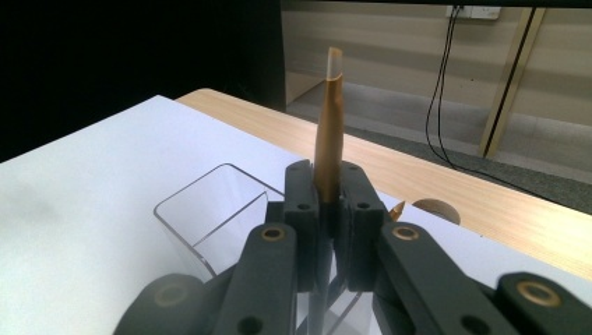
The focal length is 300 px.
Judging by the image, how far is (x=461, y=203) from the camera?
1.055 feet

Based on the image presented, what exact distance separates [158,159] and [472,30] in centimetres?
118.8

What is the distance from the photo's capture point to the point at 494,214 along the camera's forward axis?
30.4 cm

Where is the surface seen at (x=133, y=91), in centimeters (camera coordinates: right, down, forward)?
(-58.3, -27.1, 108.5)

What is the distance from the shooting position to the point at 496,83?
1.156m

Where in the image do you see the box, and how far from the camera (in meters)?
(212, 210), 0.221 meters

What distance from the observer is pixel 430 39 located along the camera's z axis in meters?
1.208

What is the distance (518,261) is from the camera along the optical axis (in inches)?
9.45

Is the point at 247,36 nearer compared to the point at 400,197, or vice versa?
the point at 400,197

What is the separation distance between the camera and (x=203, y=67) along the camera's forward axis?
132.7cm

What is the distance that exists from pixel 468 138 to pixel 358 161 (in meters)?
1.202

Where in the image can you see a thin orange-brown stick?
[328,140]

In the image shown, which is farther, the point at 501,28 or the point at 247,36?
the point at 247,36

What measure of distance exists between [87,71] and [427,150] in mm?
1431

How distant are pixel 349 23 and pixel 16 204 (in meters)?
1.371

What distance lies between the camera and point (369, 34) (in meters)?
1.360

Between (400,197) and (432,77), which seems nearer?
(400,197)

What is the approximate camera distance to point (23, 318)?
251 mm

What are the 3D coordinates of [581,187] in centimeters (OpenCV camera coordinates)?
(111.7, 8.2, 117.8)
